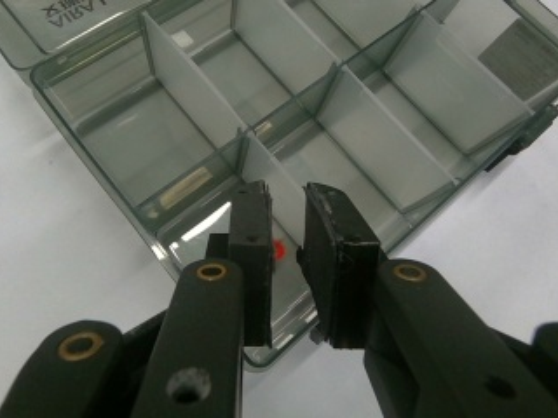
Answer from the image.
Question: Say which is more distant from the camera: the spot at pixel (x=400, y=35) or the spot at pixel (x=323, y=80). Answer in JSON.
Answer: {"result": "spot at pixel (x=400, y=35)"}

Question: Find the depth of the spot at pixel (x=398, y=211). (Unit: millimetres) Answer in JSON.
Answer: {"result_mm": 182}

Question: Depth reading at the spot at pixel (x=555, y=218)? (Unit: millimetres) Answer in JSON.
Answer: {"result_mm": 198}

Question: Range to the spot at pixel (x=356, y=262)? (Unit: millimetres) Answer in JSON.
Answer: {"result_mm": 64}

